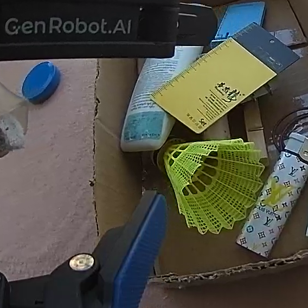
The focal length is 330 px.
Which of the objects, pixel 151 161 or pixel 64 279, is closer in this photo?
pixel 64 279

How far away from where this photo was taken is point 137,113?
0.747 feet

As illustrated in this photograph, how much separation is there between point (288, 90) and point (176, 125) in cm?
9.1

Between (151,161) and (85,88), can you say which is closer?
(151,161)

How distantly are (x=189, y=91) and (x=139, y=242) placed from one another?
144 millimetres

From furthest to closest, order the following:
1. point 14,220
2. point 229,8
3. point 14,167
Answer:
point 14,167 → point 14,220 → point 229,8

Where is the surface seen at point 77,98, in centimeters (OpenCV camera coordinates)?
(-7.9, -5.3, 33.2)

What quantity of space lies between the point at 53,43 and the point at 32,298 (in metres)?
0.07

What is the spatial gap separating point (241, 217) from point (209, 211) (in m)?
0.03

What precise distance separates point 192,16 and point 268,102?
5.17 inches

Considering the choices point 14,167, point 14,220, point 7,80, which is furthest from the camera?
point 7,80

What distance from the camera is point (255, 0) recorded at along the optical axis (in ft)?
0.93

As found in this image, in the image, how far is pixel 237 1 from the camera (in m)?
0.29

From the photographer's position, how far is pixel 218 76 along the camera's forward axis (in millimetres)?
216

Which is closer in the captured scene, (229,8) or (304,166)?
(304,166)

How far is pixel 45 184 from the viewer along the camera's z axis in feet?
1.00

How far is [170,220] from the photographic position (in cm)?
23.3

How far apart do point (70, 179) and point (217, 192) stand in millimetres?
148

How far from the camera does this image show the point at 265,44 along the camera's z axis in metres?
0.22

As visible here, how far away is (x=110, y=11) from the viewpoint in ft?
0.28

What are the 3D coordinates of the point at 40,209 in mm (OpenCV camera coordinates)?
(-106, 52, 295)

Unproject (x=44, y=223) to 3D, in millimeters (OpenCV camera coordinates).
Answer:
(-100, 63, 287)

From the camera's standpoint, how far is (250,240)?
0.635 ft
